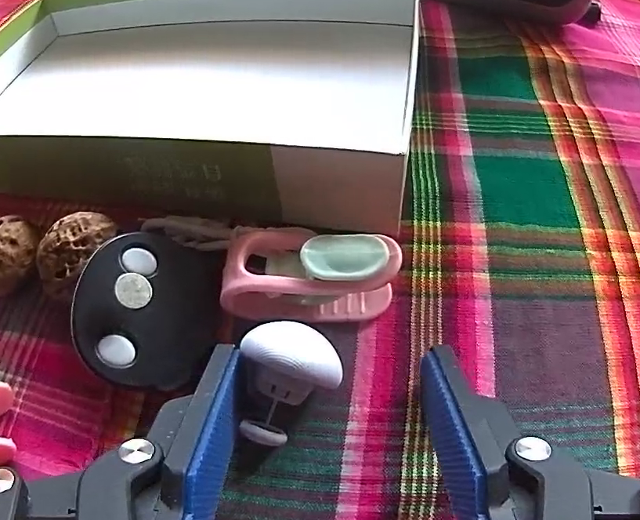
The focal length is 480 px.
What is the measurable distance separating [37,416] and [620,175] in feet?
0.742

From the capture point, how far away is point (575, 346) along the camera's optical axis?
127 millimetres

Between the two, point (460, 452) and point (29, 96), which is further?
point (29, 96)

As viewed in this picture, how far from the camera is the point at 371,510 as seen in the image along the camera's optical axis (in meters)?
0.106

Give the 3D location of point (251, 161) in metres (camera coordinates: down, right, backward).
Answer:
(-0.028, -0.020, -0.136)

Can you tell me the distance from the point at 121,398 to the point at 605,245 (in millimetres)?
163

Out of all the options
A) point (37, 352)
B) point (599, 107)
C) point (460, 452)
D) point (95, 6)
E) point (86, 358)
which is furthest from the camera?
point (95, 6)

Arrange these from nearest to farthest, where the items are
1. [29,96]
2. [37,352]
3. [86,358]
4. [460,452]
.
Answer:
[460,452], [86,358], [37,352], [29,96]

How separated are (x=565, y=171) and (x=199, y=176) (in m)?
0.135

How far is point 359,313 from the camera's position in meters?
0.137

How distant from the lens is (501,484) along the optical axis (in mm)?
70

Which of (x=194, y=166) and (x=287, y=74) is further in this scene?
(x=287, y=74)

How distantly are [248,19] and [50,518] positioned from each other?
25.4 cm

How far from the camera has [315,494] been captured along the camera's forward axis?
0.109 m

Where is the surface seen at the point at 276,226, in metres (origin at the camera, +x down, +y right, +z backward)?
(-0.011, -0.014, -0.157)

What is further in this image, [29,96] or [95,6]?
[95,6]

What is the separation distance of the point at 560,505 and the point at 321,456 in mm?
66

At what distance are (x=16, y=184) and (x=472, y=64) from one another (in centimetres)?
21.6

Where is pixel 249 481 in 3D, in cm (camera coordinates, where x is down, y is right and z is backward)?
(5.6, -1.8, -11.2)

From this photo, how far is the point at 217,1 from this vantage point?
0.238 m

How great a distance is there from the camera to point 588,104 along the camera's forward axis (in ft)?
0.636

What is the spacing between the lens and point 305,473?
113 mm

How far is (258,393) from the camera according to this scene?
11.7 centimetres
